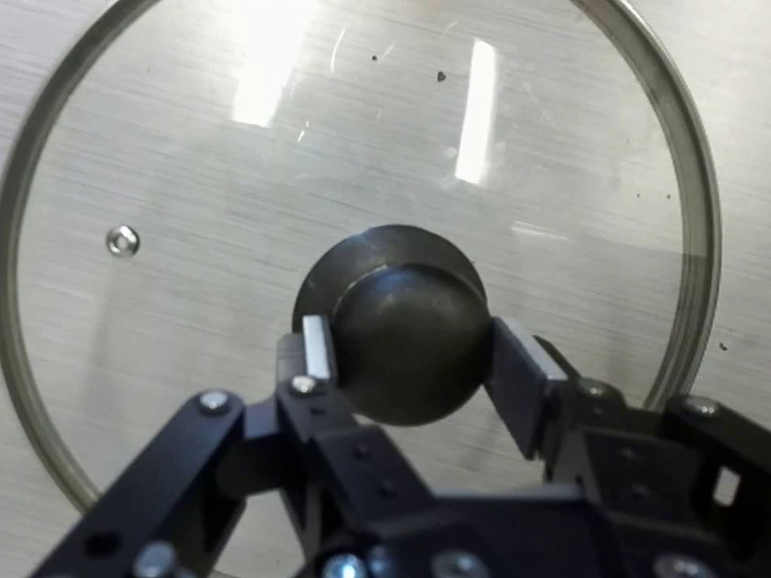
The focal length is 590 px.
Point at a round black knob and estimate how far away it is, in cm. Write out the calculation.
Position in the image: (411, 346)
Endpoints: (340, 242), (463, 404)
Apparent size = √((463 − 340)² + (404 − 242)²) = 203 px
Real size ≈ 5.7 cm
Depth = focal length × real size ÷ apparent size = 590 × 5.7 ÷ 203 = 16.6 cm
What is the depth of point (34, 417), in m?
0.209
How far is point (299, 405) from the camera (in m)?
0.120
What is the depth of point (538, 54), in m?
0.261
